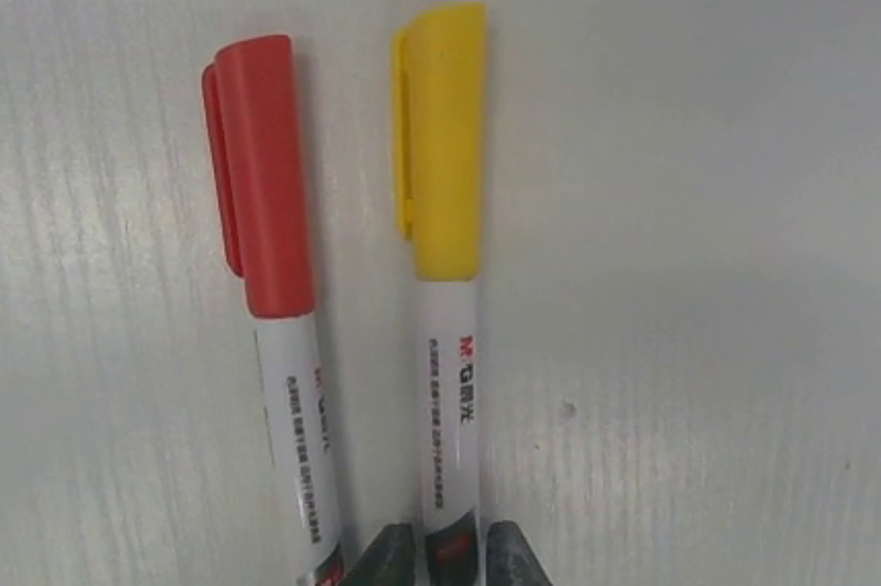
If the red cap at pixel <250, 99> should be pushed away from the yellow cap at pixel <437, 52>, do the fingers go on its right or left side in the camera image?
right
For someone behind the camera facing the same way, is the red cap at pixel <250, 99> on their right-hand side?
no
